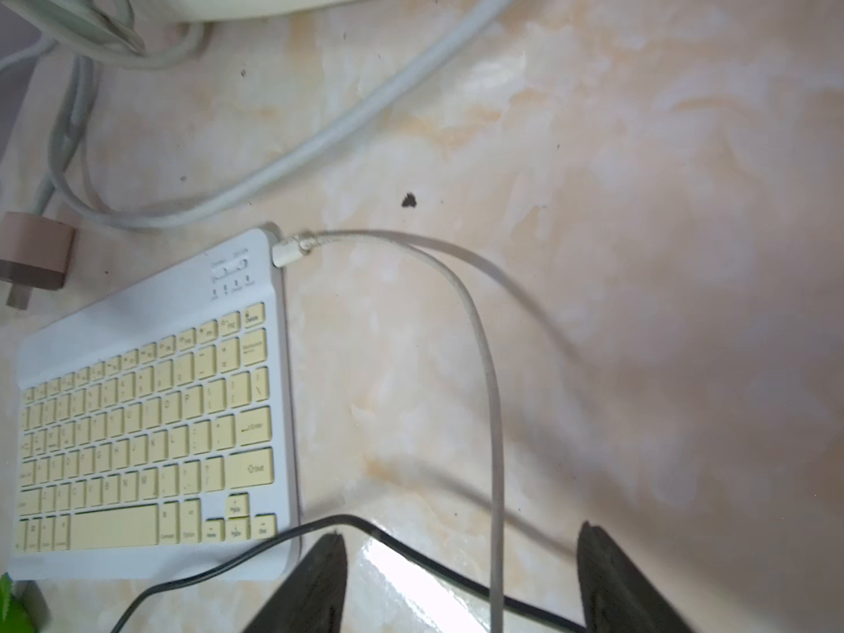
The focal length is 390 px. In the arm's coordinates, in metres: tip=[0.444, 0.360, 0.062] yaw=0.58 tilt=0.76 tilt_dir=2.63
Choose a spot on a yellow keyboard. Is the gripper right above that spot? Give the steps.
Yellow keyboard: pixel (154, 443)
Spot straight below the gripper: (513, 511)
Offset right in the picture ≈ -0.202 m
Offset up in the picture ≈ 0.014 m
Picture right, in the arm's axes = (cos(yaw), sin(yaw)) = (cos(0.58), sin(0.58)) = (0.836, 0.548)
Picture up, in the arm's axes = (-sin(yaw), cos(yaw)) = (-0.548, 0.836)
Move = offset right × picture right + offset up × picture up = -0.202 × (0.836, 0.548) + 0.014 × (-0.548, 0.836) = (-0.177, -0.099) m
Target = tip + move = (0.444, 0.360) + (-0.177, -0.099) = (0.267, 0.261) m
Distance to move = √((-0.177)² + (-0.099)²) = 0.203 m
Lined up (within 0.02 m)? 0.203 ≥ 0.02, so no
